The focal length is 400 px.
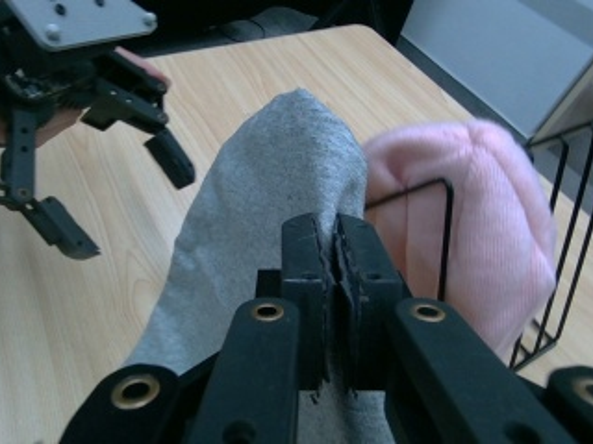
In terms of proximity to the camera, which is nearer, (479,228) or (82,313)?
(479,228)

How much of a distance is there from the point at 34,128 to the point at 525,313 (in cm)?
27.3

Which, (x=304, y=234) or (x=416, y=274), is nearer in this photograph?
(x=304, y=234)

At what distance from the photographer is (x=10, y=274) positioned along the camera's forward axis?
0.319 metres

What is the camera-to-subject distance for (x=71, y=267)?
0.331 meters

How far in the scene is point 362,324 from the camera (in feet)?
0.252

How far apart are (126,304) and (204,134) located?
0.213 metres

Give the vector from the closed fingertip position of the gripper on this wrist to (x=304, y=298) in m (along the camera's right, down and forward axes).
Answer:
(-0.005, 0.008, -0.035)

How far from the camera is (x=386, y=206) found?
23.7 centimetres

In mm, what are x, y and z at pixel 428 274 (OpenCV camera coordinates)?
(76, 30, 231)

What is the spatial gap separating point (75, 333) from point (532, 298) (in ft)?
0.999

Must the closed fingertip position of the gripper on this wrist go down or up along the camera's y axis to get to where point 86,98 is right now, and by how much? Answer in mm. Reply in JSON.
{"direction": "up", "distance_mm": 79}

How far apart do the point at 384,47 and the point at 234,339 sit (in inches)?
25.70

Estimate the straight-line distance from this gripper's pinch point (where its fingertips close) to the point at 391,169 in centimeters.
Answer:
12.3

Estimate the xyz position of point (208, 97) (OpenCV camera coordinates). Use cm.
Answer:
(-10.8, -15.3, 49.0)

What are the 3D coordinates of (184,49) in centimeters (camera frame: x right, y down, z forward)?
(-42.4, -65.6, 151.1)

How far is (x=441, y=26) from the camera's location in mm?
1566

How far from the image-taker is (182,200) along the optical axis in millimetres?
389

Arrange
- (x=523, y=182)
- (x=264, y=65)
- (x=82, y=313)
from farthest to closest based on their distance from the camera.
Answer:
(x=264, y=65)
(x=82, y=313)
(x=523, y=182)

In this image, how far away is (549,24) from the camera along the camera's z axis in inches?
49.04

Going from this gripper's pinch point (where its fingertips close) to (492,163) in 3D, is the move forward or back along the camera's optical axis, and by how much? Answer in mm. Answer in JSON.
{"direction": "forward", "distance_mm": 76}

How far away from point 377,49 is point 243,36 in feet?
3.660

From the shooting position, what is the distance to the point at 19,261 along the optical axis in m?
0.327

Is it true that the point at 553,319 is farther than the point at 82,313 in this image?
Yes

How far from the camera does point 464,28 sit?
1489 mm

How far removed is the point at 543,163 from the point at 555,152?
10.1cm

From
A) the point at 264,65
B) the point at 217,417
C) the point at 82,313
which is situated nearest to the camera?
the point at 217,417
